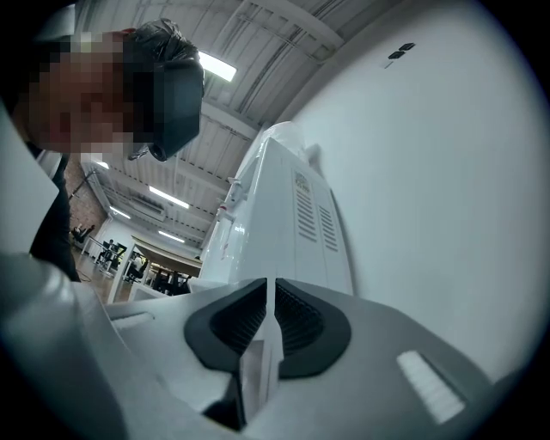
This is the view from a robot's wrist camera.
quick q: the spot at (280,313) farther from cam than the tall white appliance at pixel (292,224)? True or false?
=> false
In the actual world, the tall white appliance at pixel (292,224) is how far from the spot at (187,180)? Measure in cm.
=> Around 360.7 cm, point to point.
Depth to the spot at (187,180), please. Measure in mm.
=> The camera is 2901 mm from the spot at (187,180).
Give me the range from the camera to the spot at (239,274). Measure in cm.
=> I'd say 12.7 cm.
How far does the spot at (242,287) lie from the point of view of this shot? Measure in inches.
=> That's 3.5 in.
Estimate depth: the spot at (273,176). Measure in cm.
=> That's 24.5 cm.
